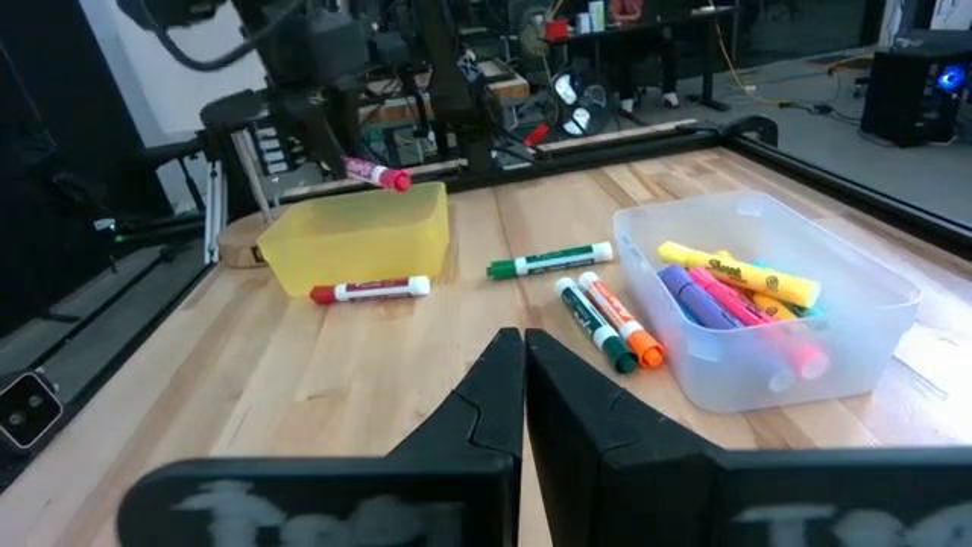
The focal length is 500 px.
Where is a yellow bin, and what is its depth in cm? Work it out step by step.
Pixel: (366, 236)
Endpoints: (262, 254), (446, 226)
Span in the image = √((446 − 262)² + (254 − 226)²) = 186 px
Actual span ≈ 18.6 cm
Depth = focal length × actual span ÷ span in the image = 500 × 18.6 ÷ 186 = 50.0 cm
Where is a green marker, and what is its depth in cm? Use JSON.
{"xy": [605, 336], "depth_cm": 34.6}
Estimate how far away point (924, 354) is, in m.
0.310
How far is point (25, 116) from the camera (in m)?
2.429
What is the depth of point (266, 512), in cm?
3.4
